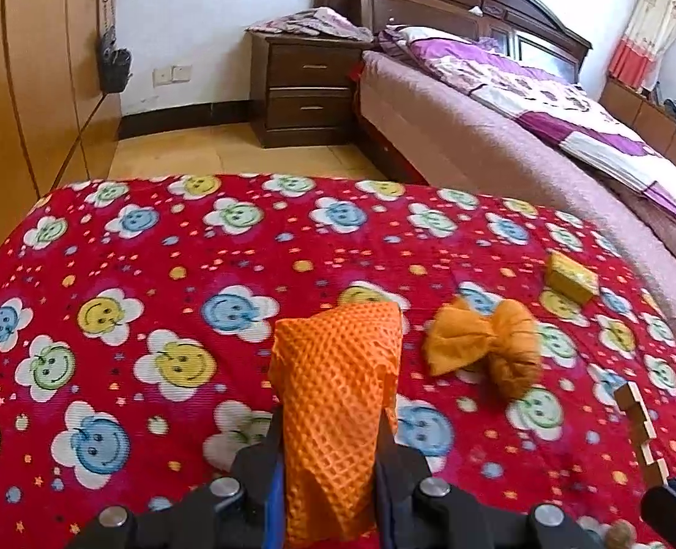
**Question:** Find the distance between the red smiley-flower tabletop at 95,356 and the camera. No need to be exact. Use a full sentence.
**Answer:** The depth of the red smiley-flower tabletop at 95,356 is 16 cm.

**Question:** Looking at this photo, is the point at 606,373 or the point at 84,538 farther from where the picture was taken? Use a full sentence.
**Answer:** When the point at 606,373 and the point at 84,538 are compared by camera distance, the farther is the point at 606,373.

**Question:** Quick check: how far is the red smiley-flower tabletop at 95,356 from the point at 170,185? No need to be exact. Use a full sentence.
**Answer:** The real-world distance between the red smiley-flower tabletop at 95,356 and the point at 170,185 is approximately 16 cm.

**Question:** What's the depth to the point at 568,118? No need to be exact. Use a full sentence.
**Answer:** The point at 568,118 has a depth from the camera of 119 cm.

